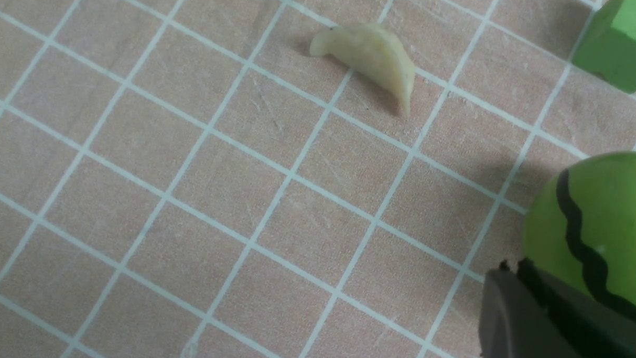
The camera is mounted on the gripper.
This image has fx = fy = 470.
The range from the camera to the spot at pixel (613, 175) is 17.9 cm.
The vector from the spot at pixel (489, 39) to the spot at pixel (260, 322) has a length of 19.2 cm.
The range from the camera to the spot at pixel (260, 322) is 23.3 cm.
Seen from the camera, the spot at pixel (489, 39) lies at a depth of 26.0 cm.
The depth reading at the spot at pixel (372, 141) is 25.0 cm.
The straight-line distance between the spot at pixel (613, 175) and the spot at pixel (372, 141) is 11.1 cm.
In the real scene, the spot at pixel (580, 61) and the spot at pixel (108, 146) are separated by 25.2 cm, point to point.
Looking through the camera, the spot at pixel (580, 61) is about 25.2 cm away.
